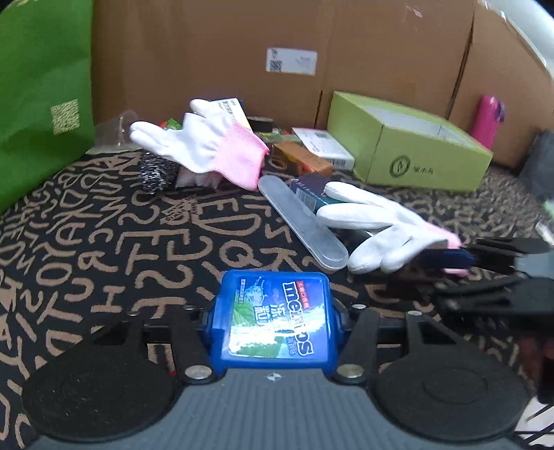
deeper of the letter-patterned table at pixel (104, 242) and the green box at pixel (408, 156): green box
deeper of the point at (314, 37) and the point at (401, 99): point at (401, 99)
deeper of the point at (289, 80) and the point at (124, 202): point at (289, 80)
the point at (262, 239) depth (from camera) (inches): 9.1
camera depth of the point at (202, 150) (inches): 10.0
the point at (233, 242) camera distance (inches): 8.8
